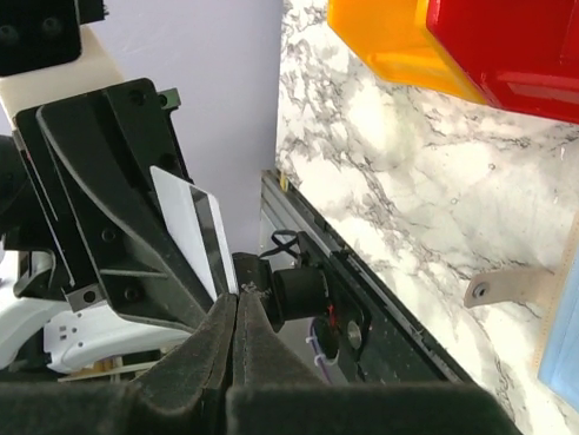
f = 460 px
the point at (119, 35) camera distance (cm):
63.9
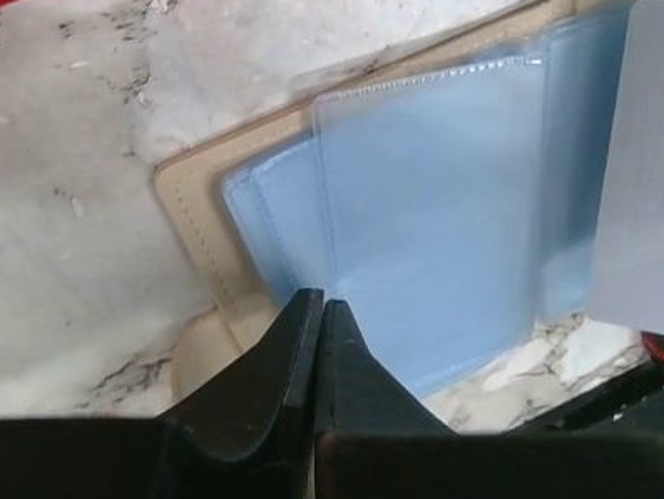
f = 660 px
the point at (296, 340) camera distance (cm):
11.1
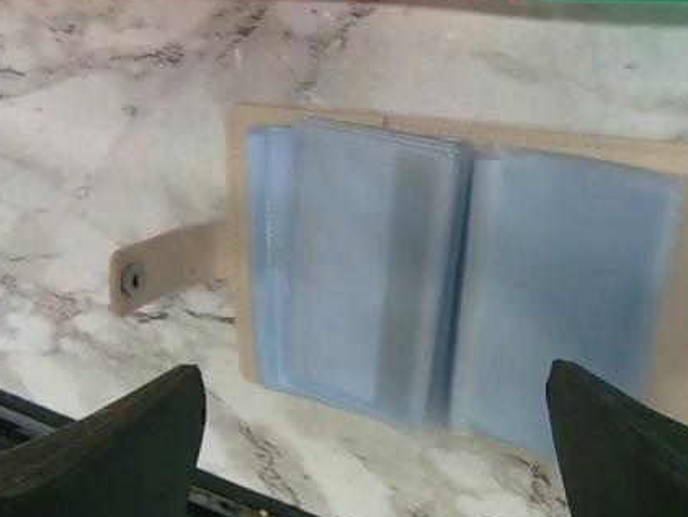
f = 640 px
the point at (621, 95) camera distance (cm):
16.6
